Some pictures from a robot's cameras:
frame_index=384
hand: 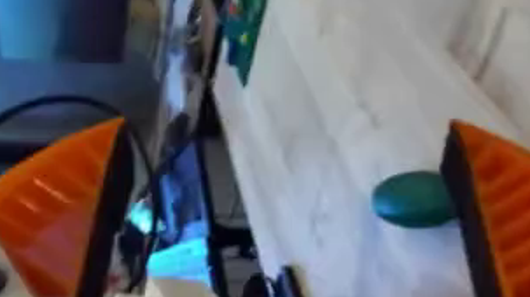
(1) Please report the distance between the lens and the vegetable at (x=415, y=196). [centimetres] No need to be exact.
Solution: About 37 cm
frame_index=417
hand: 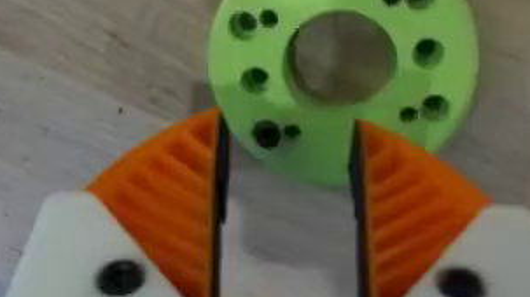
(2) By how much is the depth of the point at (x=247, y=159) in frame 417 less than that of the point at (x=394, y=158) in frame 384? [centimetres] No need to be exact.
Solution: 21 cm
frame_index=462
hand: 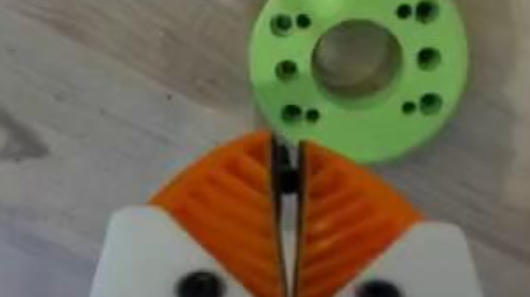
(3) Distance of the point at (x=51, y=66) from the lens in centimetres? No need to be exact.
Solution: About 29 cm
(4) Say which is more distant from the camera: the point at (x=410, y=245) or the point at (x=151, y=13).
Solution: The point at (x=151, y=13)
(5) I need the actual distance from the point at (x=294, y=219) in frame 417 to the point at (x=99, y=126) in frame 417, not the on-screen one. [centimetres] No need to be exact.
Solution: About 9 cm
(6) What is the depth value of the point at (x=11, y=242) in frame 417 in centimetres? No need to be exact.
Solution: About 27 cm
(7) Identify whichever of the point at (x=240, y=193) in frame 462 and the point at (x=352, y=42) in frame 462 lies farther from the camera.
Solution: The point at (x=352, y=42) in frame 462
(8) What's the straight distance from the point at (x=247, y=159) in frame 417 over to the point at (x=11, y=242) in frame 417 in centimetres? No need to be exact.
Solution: About 11 cm
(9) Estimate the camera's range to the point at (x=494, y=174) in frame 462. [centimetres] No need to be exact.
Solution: About 29 cm
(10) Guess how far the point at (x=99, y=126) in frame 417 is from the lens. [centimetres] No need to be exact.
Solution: About 25 cm
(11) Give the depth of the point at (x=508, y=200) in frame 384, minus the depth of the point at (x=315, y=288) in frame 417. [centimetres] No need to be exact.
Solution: -9 cm
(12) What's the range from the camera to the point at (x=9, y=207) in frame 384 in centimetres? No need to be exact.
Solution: About 17 cm
